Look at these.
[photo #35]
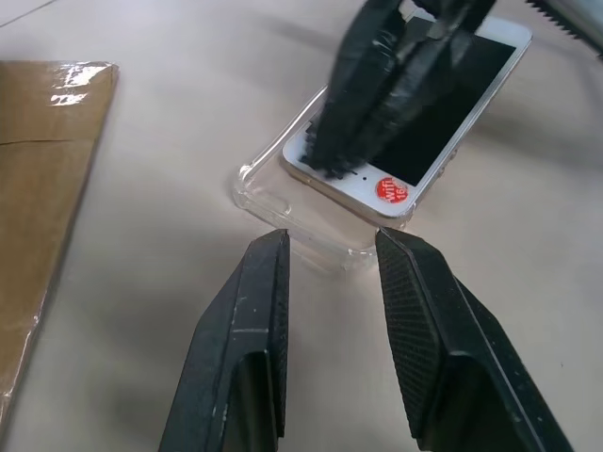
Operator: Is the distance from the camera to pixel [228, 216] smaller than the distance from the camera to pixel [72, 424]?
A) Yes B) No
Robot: B
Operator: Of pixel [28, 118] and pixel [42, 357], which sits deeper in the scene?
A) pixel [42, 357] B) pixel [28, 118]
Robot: B
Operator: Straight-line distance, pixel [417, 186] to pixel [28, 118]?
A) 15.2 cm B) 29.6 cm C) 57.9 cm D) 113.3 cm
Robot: A
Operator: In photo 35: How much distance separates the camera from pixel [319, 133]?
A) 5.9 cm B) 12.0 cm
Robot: B
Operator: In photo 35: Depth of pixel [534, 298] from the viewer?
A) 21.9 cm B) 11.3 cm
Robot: B
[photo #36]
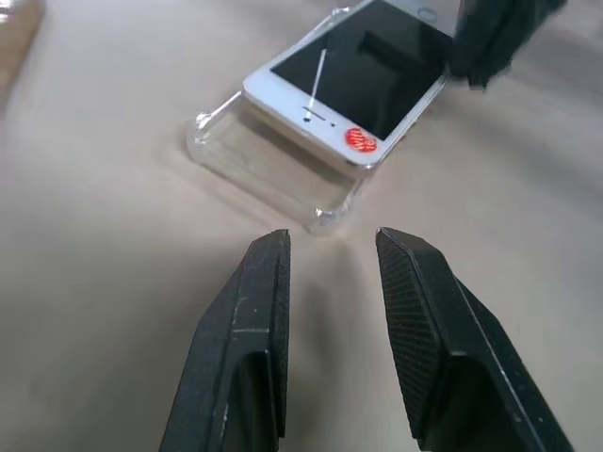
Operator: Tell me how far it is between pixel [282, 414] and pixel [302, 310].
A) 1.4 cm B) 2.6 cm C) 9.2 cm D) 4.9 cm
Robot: B
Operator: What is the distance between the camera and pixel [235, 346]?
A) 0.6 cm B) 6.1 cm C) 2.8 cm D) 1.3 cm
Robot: B
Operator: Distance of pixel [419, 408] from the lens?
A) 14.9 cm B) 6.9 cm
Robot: B
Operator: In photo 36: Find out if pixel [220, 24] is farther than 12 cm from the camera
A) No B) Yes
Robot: B
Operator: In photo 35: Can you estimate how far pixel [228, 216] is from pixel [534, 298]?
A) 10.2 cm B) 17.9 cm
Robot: A
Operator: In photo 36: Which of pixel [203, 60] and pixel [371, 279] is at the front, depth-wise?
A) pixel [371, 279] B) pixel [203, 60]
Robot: A
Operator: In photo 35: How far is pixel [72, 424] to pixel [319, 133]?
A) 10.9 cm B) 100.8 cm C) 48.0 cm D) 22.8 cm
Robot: A
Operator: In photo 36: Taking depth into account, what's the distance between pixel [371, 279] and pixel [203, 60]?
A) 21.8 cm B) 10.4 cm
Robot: B
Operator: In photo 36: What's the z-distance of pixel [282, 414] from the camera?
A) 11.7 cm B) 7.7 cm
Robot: B
